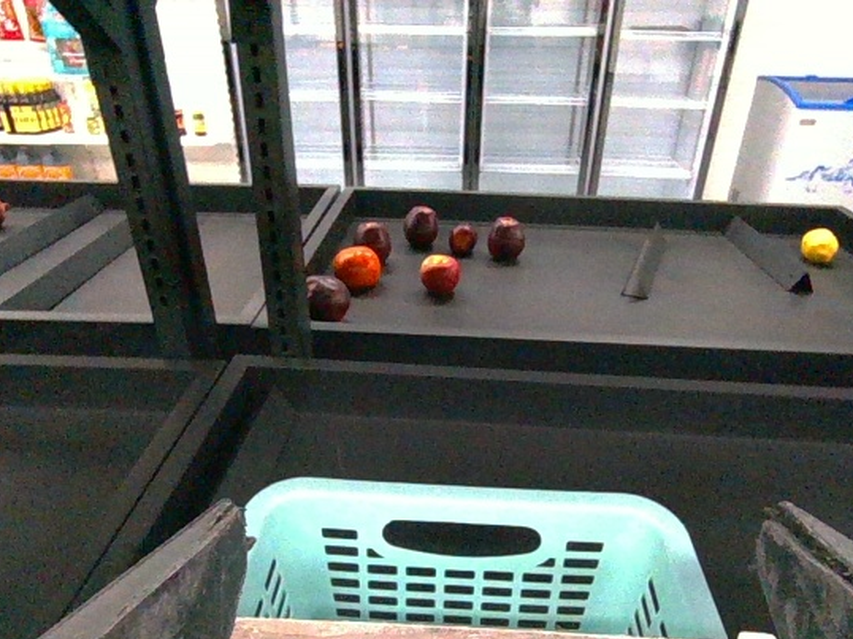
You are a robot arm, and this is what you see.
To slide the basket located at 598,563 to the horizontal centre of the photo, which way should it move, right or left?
left
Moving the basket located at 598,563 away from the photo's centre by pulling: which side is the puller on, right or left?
right
